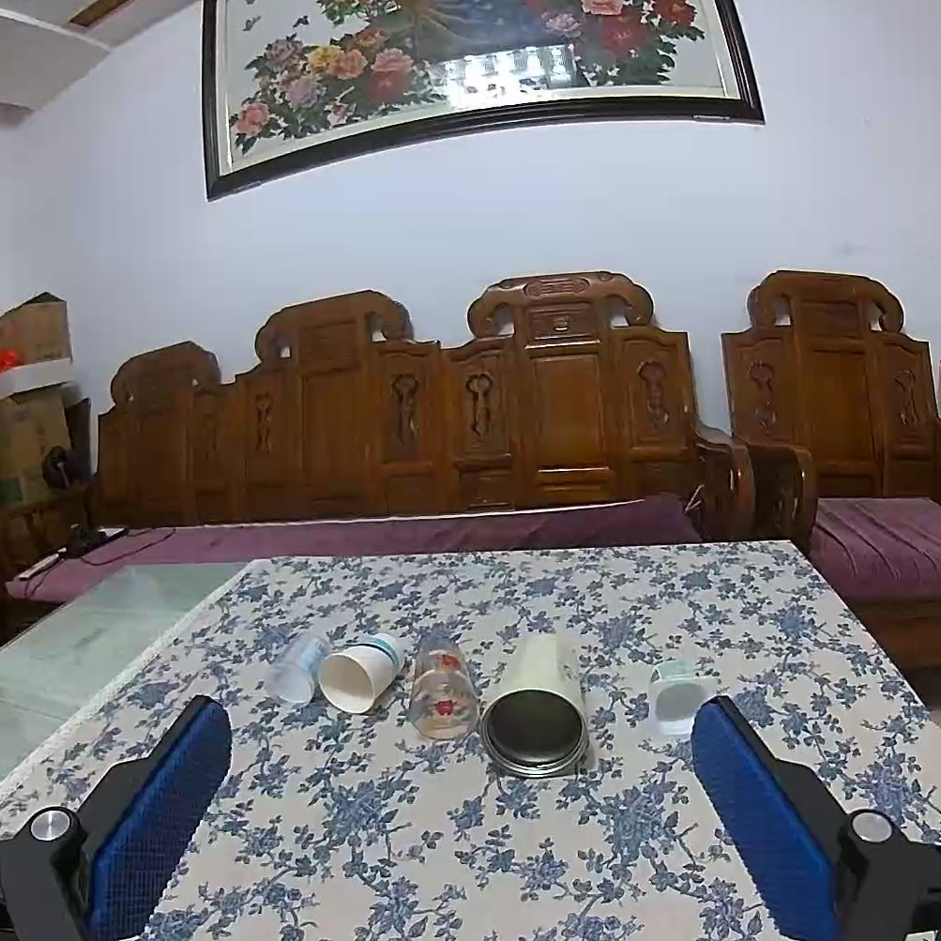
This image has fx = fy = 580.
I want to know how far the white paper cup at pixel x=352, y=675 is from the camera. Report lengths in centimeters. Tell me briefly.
58.9 centimeters, roughly.
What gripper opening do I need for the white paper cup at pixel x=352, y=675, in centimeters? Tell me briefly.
About 6.3 centimeters, judging by the image.
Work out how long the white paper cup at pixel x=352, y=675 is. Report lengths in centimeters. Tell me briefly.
About 9.6 centimeters, I think.
